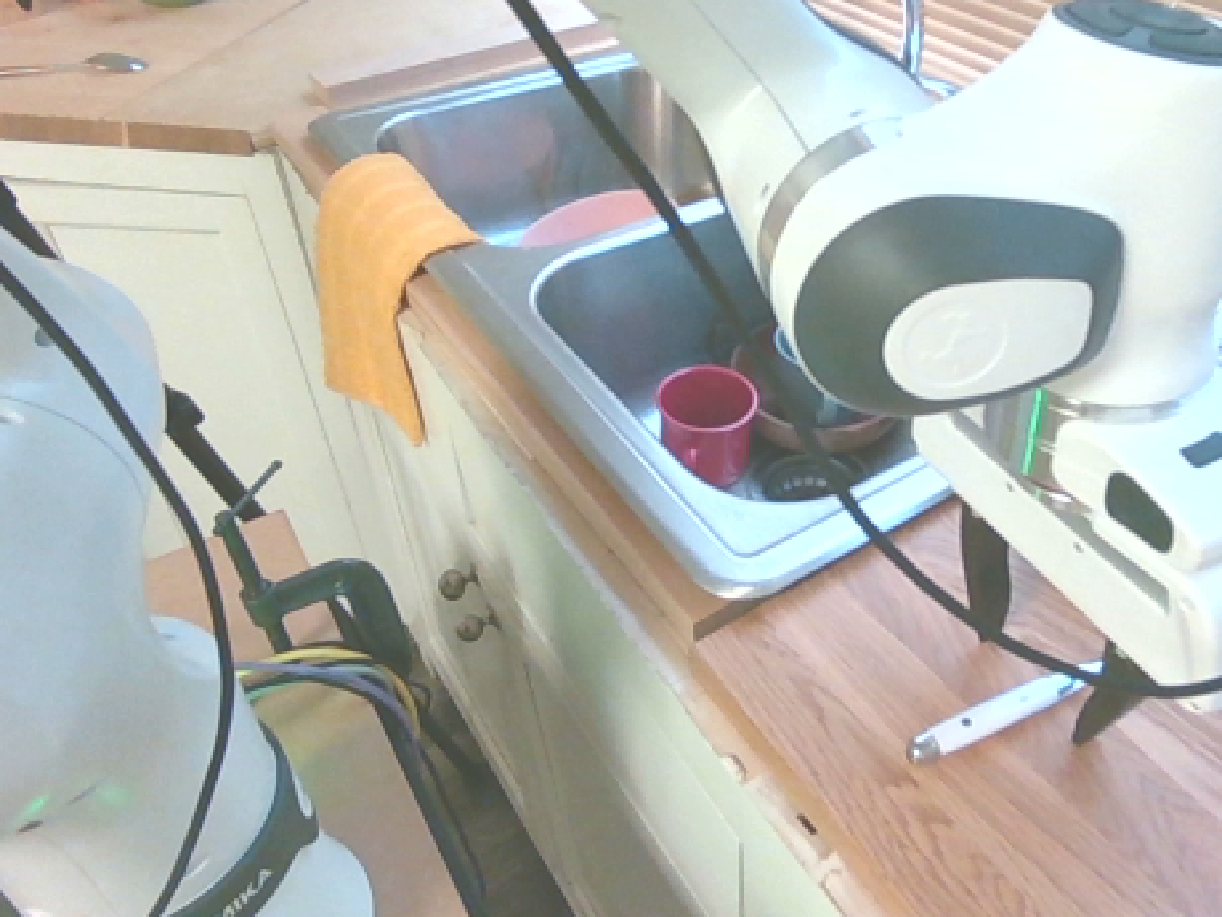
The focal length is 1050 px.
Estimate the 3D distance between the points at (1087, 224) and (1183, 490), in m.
0.113
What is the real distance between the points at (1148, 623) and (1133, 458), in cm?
7.9
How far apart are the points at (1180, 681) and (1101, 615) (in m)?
0.043
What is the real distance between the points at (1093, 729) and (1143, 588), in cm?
11.0
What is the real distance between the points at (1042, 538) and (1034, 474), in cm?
6.3
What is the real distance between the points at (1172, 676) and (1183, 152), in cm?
21.1
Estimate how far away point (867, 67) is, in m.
0.400
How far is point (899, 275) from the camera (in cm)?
31.7
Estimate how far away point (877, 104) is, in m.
0.369
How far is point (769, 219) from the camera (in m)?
0.364
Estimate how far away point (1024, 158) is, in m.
0.326
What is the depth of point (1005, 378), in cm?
34.3
